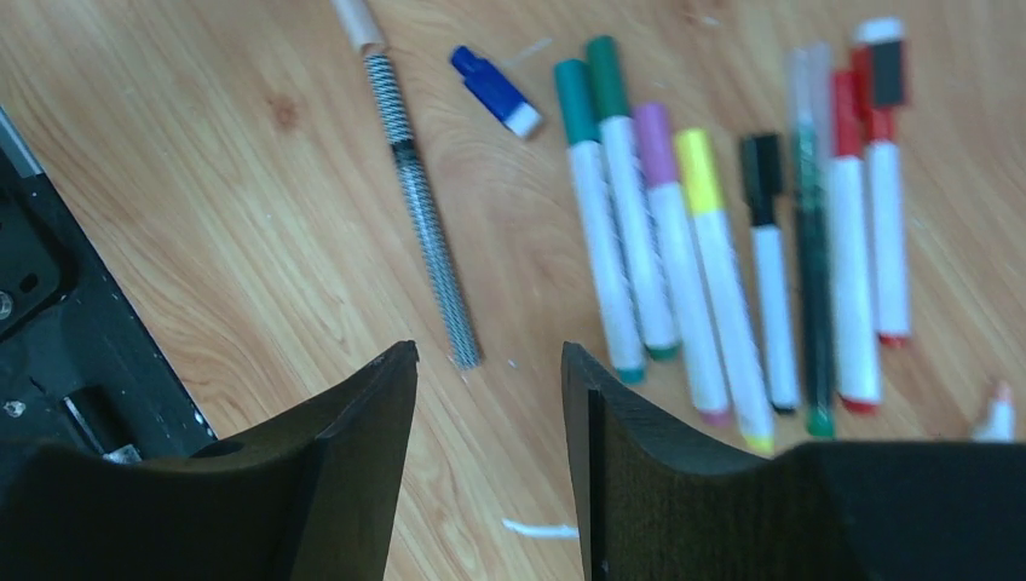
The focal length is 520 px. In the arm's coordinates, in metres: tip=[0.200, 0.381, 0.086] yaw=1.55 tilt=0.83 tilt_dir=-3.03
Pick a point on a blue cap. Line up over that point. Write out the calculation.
Blue cap: at (489, 85)
Where the gripper would land: (516, 327)
Offset right in the picture ~ -0.008 m
Offset up in the picture ~ 0.092 m
Picture right, in the arm's axes = (cos(yaw), sin(yaw)) = (cos(1.55), sin(1.55)) = (0.021, 1.000)
Picture up, in the arm's axes = (-sin(yaw), cos(yaw)) = (-1.000, 0.021)
Move = offset right * picture right + offset up * picture up = -0.008 * (0.021, 1.000) + 0.092 * (-1.000, 0.021) = (-0.092, -0.006) m
New position = tip + move = (0.200, 0.381) + (-0.092, -0.006) = (0.108, 0.375) m
Distance to move = sqrt((-0.092)**2 + (-0.006)**2) = 0.092 m
Lined up already (within 0.02 m)? 0.092 >= 0.02, so no
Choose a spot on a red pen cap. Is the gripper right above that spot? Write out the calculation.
Red pen cap: at (846, 108)
Where the gripper would land: (516, 327)
Offset right in the picture ~ 0.116 m
Offset up in the picture ~ 0.079 m
Picture right, in the arm's axes = (cos(yaw), sin(yaw)) = (cos(1.55), sin(1.55)) = (0.021, 1.000)
Picture up, in the arm's axes = (-sin(yaw), cos(yaw)) = (-1.000, 0.021)
Move = offset right * picture right + offset up * picture up = 0.116 * (0.021, 1.000) + 0.079 * (-1.000, 0.021) = (-0.077, 0.118) m
New position = tip + move = (0.200, 0.381) + (-0.077, 0.118) = (0.123, 0.499) m
Distance to move = sqrt((-0.077)**2 + 0.118**2) = 0.141 m
Lined up (within 0.02 m)? 0.141 >= 0.02, so no
